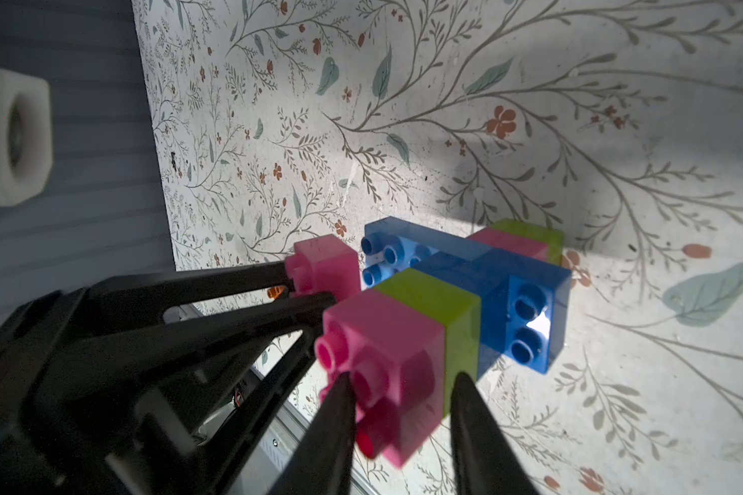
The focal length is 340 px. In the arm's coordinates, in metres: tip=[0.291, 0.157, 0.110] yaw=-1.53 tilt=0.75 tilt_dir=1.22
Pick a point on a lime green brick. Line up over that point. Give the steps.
Lime green brick: pixel (551, 236)
Where the gripper would land: (410, 390)
Error right in the picture ≈ 0.005 m
Error up in the picture ≈ 0.021 m
Picture right, in the arm's axes = (cos(yaw), sin(yaw)) = (cos(-1.53), sin(-1.53)) = (0.041, -0.999)
Picture up, in the arm's axes = (-sin(yaw), cos(yaw)) = (0.999, 0.041)
Move = error right × picture right + error up × picture up = 0.005 × (0.041, -0.999) + 0.021 × (0.999, 0.041) = (0.021, -0.004) m
Goal = tip + move = (0.291, 0.157) + (0.021, -0.004) = (0.312, 0.153) m
Length of the move = √(0.021² + (-0.004)²) = 0.021 m
Lined up before moving (within 0.02 m)? 0.021 ≥ 0.02, so no
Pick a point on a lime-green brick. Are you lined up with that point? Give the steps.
Lime-green brick: pixel (450, 305)
Where the gripper would land: (410, 390)
Error right in the picture ≈ 0.002 m
Error up in the picture ≈ 0.018 m
Picture right, in the arm's axes = (cos(yaw), sin(yaw)) = (cos(-1.53), sin(-1.53)) = (0.041, -0.999)
Picture up, in the arm's axes = (-sin(yaw), cos(yaw)) = (0.999, 0.041)
Move = error right × picture right + error up × picture up = 0.002 × (0.041, -0.999) + 0.018 × (0.999, 0.041) = (0.018, -0.001) m
Goal = tip + move = (0.291, 0.157) + (0.018, -0.001) = (0.309, 0.156) m
Length of the move = √(0.018² + (-0.001)²) = 0.018 m
Lined up (within 0.02 m)? 0.018 < 0.02, so yes
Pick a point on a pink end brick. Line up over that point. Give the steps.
Pink end brick: pixel (383, 343)
Where the gripper would land: (410, 390)
Error right in the picture ≈ -0.002 m
Error up in the picture ≈ 0.017 m
Picture right, in the arm's axes = (cos(yaw), sin(yaw)) = (cos(-1.53), sin(-1.53)) = (0.041, -0.999)
Picture up, in the arm's axes = (-sin(yaw), cos(yaw)) = (0.999, 0.041)
Move = error right × picture right + error up × picture up = -0.002 × (0.041, -0.999) + 0.017 × (0.999, 0.041) = (0.017, 0.003) m
Goal = tip + move = (0.291, 0.157) + (0.017, 0.003) = (0.308, 0.160) m
Length of the move = √(0.017² + 0.003²) = 0.017 m
Lined up before moving (within 0.02 m)? 0.017 < 0.02, so yes
